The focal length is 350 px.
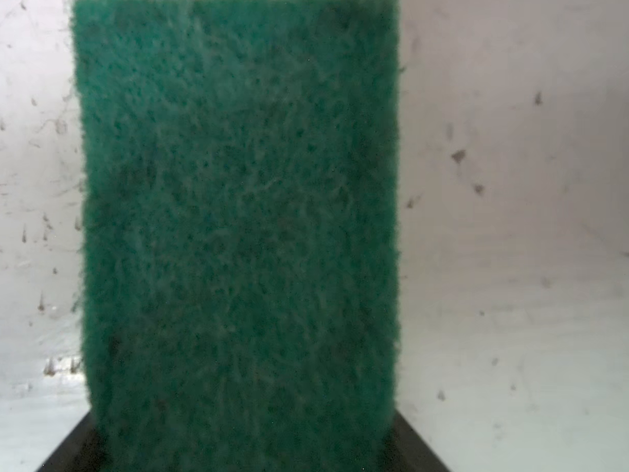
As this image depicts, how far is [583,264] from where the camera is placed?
0.11m

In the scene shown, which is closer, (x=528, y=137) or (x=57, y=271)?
(x=57, y=271)

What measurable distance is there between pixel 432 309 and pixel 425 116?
0.162 feet

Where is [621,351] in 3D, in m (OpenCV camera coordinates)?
(0.081, 0.029, 0.117)

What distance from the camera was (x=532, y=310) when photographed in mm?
112

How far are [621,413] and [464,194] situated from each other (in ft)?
0.24

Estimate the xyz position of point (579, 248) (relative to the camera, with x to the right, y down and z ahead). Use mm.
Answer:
(70, 2, 112)

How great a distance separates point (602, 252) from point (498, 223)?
29 millimetres

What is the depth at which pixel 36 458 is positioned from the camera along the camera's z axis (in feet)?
0.29

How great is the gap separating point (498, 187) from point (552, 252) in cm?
2.3

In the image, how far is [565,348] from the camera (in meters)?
0.11

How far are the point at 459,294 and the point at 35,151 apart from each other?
0.12 meters

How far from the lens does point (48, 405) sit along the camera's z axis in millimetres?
88

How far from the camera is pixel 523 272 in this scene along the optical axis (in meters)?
0.11

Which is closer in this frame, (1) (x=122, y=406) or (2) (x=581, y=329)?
(1) (x=122, y=406)

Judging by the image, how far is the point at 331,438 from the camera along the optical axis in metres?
0.08

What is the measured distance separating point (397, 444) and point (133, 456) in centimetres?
5.5

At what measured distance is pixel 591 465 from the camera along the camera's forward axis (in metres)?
0.12

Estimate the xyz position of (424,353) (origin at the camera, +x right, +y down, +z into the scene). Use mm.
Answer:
(29, 30, 107)

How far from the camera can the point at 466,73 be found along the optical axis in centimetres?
10.1
